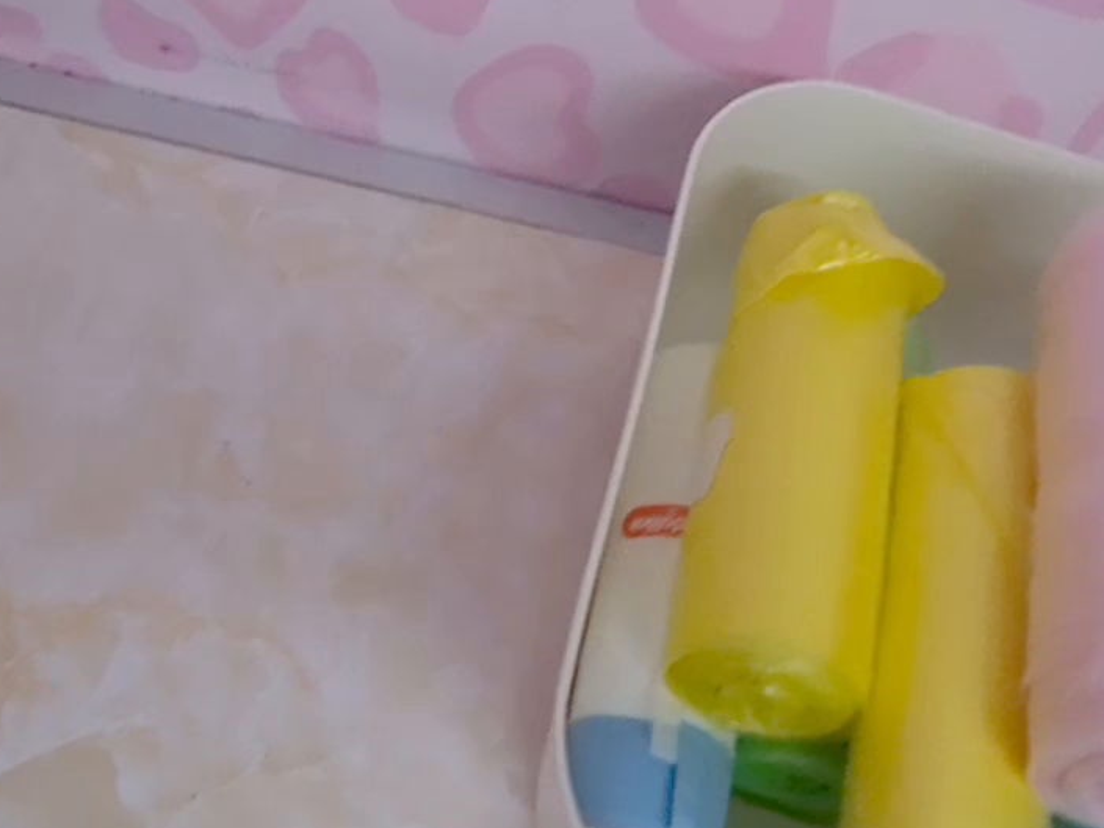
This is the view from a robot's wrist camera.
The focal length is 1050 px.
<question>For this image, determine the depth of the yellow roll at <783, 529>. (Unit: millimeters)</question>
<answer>242 mm</answer>
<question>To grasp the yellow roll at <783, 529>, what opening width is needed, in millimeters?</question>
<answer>41 mm</answer>
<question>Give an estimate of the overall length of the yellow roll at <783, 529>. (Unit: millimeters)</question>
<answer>136 mm</answer>
